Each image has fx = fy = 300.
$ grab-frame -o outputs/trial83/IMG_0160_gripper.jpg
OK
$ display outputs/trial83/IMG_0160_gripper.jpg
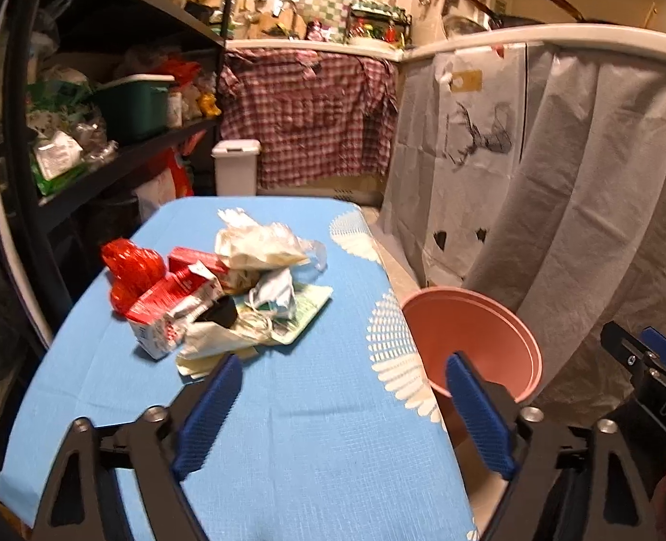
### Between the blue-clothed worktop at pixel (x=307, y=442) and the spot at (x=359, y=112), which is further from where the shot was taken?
the spot at (x=359, y=112)

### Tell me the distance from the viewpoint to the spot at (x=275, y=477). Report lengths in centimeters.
19.2 cm

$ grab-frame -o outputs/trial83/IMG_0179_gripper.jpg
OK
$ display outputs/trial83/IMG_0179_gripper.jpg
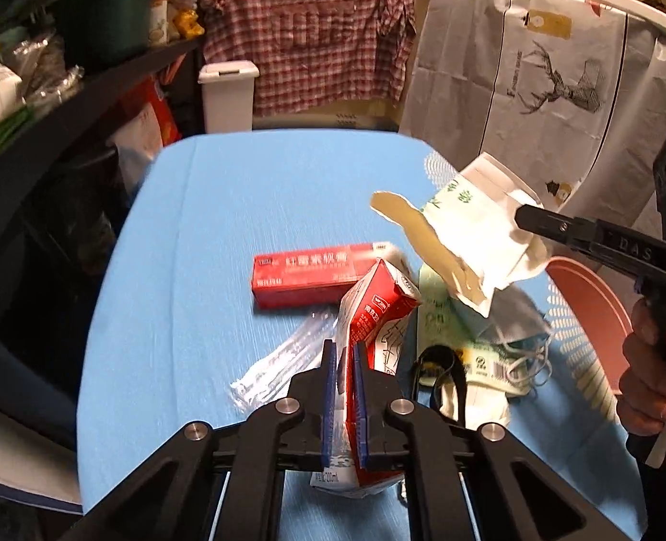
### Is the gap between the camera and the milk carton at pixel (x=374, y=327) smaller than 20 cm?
yes

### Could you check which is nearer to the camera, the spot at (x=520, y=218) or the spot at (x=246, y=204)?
the spot at (x=520, y=218)

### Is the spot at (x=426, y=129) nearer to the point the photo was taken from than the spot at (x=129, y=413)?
no

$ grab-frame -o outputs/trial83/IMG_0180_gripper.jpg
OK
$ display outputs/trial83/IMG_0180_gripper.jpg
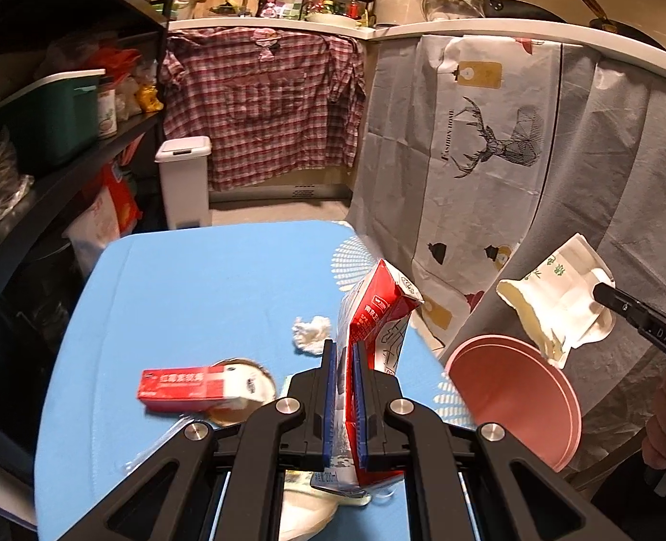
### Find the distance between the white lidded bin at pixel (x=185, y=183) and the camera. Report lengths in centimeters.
89.2 cm

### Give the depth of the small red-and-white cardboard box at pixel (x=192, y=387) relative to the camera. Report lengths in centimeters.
22.5 cm

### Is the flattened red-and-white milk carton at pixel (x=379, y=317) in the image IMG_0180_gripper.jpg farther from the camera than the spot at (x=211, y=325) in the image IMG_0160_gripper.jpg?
no

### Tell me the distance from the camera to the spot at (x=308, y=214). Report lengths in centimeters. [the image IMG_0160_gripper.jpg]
62.3 cm

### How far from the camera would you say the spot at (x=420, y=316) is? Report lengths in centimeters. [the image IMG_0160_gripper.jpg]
49.7 cm

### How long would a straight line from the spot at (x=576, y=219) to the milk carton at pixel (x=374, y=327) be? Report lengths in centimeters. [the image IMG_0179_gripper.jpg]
14.6 cm

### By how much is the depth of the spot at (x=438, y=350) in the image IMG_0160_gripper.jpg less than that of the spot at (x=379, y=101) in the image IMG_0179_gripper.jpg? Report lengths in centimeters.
61.9 cm

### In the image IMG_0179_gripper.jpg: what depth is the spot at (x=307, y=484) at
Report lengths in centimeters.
13.9 cm

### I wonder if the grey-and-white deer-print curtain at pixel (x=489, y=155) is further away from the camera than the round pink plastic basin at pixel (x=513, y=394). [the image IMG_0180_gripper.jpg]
yes

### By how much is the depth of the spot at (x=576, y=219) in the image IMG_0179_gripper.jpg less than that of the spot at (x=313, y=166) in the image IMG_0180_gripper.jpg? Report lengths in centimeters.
106.9 cm

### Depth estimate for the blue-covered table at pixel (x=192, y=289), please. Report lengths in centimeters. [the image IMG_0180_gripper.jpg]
37.3 cm

